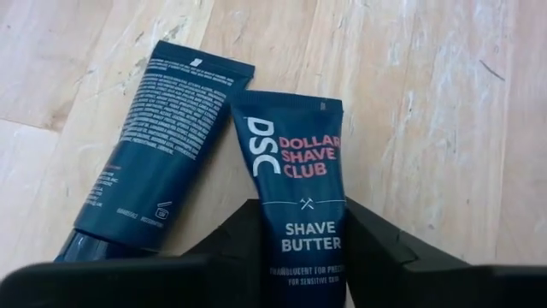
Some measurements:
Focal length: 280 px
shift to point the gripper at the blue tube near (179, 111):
Left: 0.043 m and up: 0.038 m
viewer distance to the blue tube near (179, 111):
0.095 m
